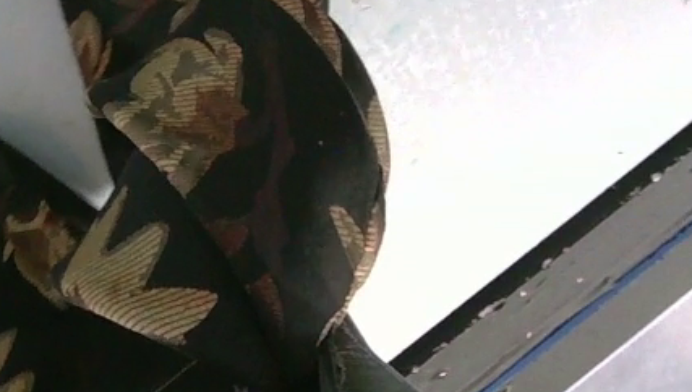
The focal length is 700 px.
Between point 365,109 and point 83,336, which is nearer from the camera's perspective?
point 365,109

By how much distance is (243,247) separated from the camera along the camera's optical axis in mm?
94

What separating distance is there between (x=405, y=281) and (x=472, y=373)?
0.092m

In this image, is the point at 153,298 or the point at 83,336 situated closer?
the point at 153,298

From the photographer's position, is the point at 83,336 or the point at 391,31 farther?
the point at 391,31

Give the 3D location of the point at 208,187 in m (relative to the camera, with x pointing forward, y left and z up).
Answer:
(0.096, 0.019, 0.001)

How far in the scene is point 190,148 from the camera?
0.098 meters

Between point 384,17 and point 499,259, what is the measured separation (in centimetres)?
14.3

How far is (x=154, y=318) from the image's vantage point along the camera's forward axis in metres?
0.093

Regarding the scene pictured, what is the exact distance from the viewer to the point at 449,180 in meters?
0.270

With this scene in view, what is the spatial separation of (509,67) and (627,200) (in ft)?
0.405

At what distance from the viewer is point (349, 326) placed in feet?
0.378

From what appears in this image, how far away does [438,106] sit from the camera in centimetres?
24.6

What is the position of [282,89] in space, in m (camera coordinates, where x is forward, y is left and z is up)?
(0.102, 0.009, 0.016)

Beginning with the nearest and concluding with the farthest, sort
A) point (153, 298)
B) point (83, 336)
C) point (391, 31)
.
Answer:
point (153, 298)
point (83, 336)
point (391, 31)

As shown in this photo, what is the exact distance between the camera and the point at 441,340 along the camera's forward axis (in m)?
0.327

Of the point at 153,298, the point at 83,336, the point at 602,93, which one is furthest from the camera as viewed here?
the point at 602,93

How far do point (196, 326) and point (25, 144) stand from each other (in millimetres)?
111

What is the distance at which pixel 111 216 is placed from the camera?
100 mm

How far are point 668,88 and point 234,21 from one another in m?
0.253

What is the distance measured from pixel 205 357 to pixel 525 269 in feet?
0.846

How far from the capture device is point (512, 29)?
0.799 ft

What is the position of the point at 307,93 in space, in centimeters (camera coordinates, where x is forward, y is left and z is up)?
(10.2, 0.6, 1.5)
